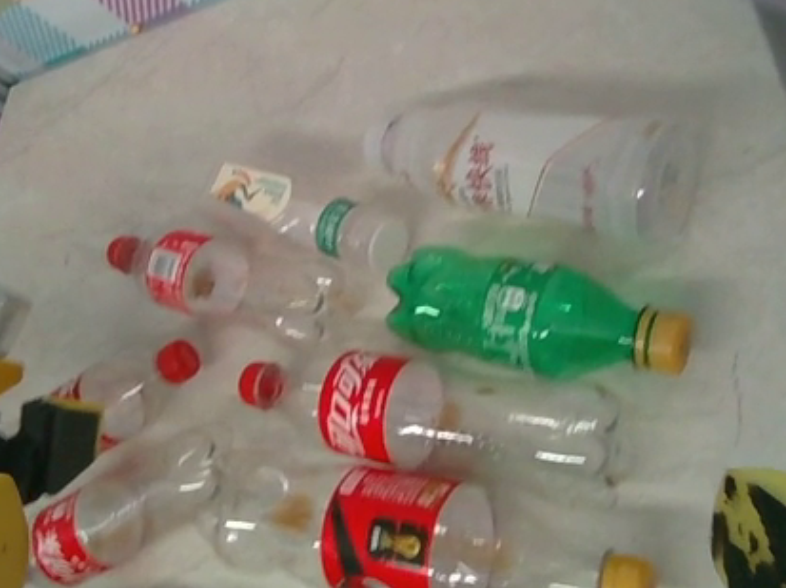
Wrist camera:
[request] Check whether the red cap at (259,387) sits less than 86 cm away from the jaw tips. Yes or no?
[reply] yes
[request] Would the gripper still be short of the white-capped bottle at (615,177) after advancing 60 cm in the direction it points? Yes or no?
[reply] no
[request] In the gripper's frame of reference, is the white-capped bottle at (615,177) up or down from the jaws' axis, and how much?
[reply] down 6.8 cm
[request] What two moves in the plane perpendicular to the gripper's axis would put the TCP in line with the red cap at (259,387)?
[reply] left 6.4 cm / down 23.1 cm
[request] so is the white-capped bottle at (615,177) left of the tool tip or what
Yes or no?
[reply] no
